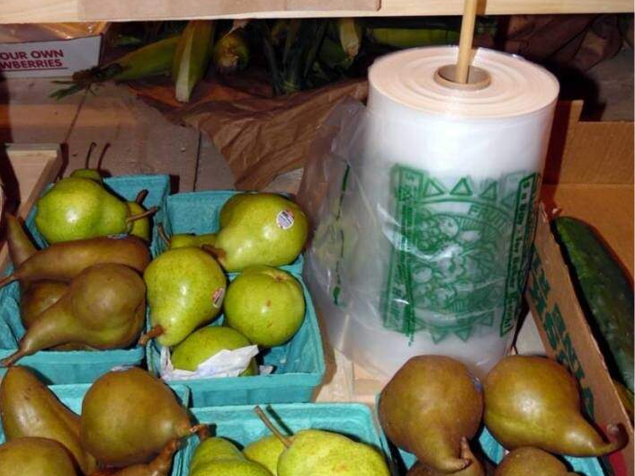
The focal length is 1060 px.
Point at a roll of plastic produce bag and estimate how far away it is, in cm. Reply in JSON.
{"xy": [432, 211], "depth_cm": 79.4}
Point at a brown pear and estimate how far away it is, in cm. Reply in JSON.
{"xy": [78, 258], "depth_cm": 89.4}
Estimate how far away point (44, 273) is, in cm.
90.0
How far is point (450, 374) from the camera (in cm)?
77.5
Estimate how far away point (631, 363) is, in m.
0.916
